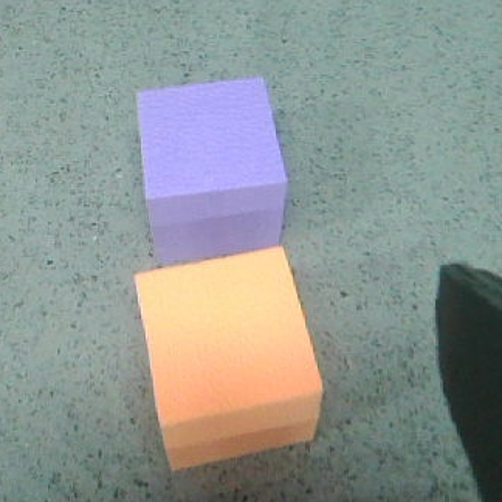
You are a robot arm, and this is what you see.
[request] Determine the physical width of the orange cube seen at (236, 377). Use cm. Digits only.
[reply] 5.9
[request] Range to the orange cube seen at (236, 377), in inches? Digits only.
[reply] 10.7
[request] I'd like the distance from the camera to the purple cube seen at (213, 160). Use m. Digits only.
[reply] 0.328
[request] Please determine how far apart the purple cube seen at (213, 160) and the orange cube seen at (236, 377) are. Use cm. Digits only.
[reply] 9.5
